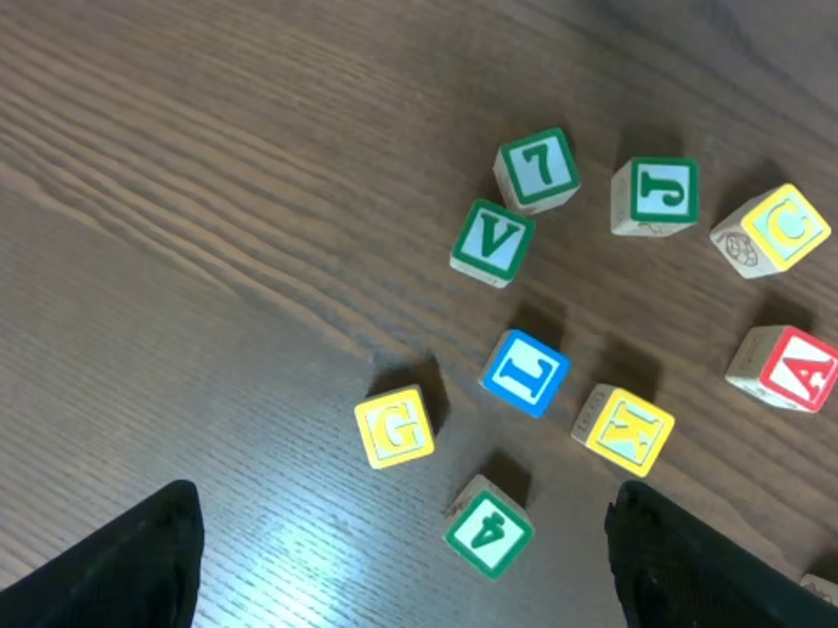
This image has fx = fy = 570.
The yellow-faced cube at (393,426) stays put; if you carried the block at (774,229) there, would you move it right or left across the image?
Left
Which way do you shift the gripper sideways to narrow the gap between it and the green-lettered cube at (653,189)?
Right
